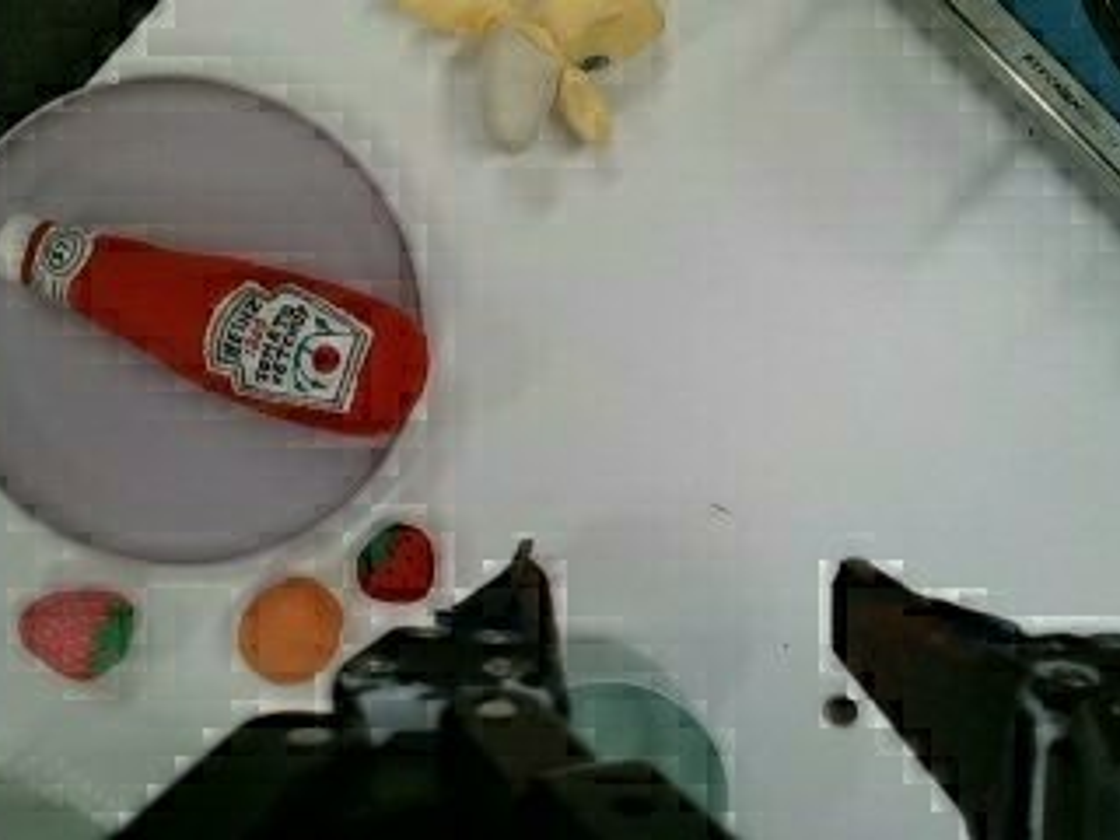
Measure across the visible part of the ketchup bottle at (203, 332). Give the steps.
Actual size ≈ 6.1 cm
Opposite edges: (191, 378), (225, 257)
Apparent size = √((225 - 191)² + (378 - 257)²) = 126 px
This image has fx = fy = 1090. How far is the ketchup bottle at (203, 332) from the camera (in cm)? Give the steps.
Distance from the camera = focal length · actual size / apparent size = 1090 · 6.1 / 126 = 52.8 cm
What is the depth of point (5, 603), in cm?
57.3
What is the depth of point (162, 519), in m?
0.564
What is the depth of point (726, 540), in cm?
57.2
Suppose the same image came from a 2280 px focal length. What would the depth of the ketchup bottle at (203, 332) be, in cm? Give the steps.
Distance from the camera = focal length · actual size / apparent size = 2280 · 6.1 / 126 = 110.4 cm
